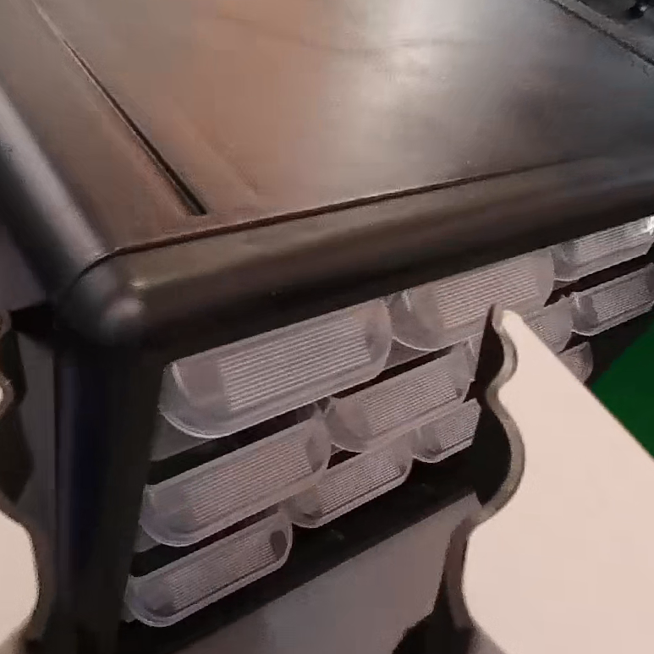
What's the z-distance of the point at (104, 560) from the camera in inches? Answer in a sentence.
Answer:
The distance from the camera to the point at (104, 560) comes out to 6.1 inches.
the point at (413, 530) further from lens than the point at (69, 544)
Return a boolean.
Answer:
True
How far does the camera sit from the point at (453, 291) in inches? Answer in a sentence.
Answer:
The point at (453, 291) appears at a camera distance of 6.6 inches.
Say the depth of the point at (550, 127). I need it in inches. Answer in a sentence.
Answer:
Seen from the camera, the point at (550, 127) lies at a depth of 7.9 inches.
